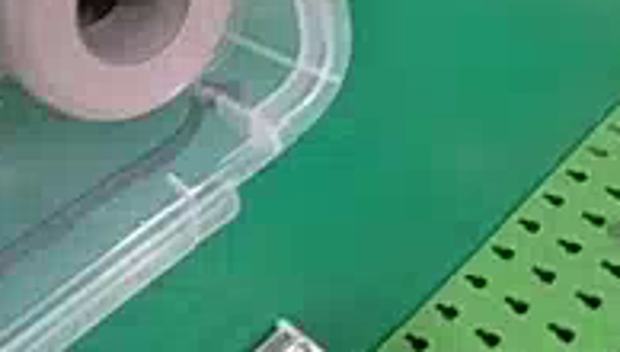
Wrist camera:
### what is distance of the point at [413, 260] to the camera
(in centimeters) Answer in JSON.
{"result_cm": 71.0}

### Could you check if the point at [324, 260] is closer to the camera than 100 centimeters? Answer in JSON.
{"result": true}

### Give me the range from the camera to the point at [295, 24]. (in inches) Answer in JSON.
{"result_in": 11.3}

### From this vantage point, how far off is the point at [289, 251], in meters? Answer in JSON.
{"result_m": 0.562}

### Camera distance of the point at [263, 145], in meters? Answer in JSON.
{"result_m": 0.283}

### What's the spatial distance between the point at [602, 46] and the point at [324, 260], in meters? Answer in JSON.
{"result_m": 0.461}

